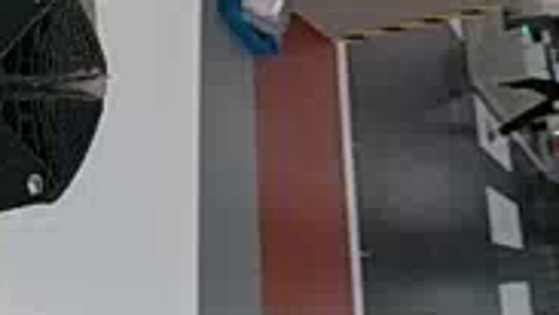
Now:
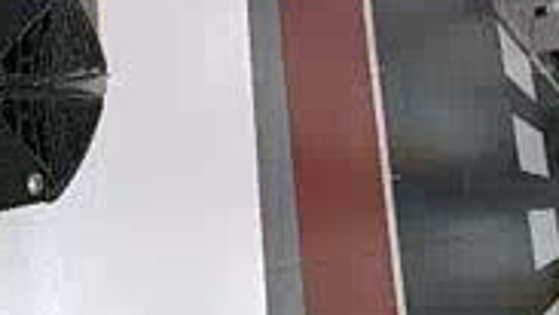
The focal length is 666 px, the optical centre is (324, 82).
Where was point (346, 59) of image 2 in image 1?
[320, 135]
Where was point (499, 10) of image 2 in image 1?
[476, 83]
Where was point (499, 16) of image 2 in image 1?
[476, 89]
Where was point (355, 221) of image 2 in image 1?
[321, 299]
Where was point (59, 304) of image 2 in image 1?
out of view
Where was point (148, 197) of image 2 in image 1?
out of view
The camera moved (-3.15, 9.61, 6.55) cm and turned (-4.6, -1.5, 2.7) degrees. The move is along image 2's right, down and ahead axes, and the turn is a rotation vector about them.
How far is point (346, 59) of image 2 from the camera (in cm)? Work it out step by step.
Same point in image 1: (320, 135)
Lens distortion: small
Corrected for the turn = (320, 135) rotated by (4.6, 1.5, -2.7) degrees = (339, 81)
Parallax in y = 81 − 59 = 22 px
Pixels from centre = 81 − 82 = -1 px
Depth = (focal length × move down − pixels from centre × move ahead) ÷ parallax = (666 × 9.61 − (-1) × 6.55) ÷ 22 = (6400.26 − (-6.55)) ÷ 22 = 6406.81 ÷ 22 = 291.2 cm
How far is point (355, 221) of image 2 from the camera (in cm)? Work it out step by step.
Same point in image 1: (321, 299)
Lens distortion: small
Corrected for the turn = (321, 299) rotated by (4.6, 1.5, -2.7) degrees = (347, 241)
Parallax in y = 241 − 221 = 20 px
Pixels from centre = 241 − 82 = 159 px
Depth = (focal length × move down − pixels from centre × move ahead) ÷ parallax = (666 × 9.61 − 159 × 6.55) ÷ 20 = (6400.26 − 1041.45) ÷ 20 = 5358.81 ÷ 20 = 267.9 cm
